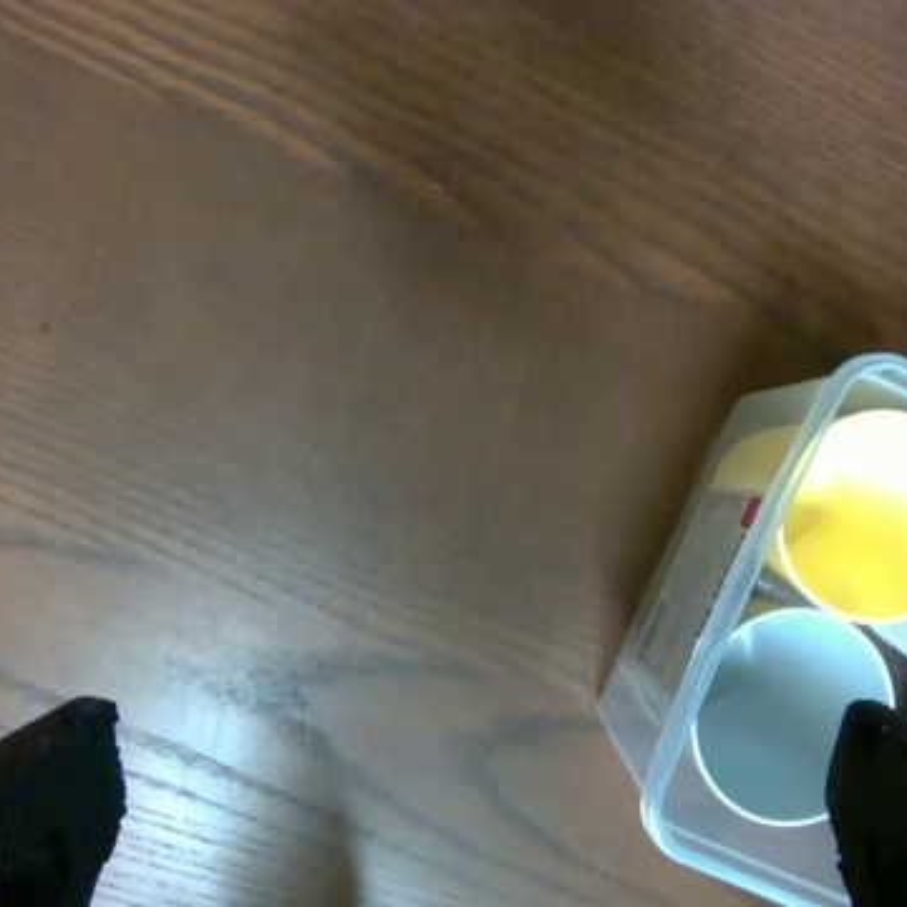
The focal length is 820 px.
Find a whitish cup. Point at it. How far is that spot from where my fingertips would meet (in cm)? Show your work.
Where the fingertips would meet: pixel (457, 744), depth ≈ 9.5 cm
Whitish cup: pixel (802, 666), depth ≈ 30.6 cm
Forward = object depth - fingertip depth = 30.6 - 9.5 = 21.1 cm
Right of the fingertips ≈ 12.7 cm
Down from the fingertips ≈ 4.6 cm
Distance = √(forward² + right² + down²) = √(21.1² + 12.7² + 4.6²) = 25.1 cm
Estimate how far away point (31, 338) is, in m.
0.329
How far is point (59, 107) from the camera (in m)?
0.326
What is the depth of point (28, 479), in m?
0.331
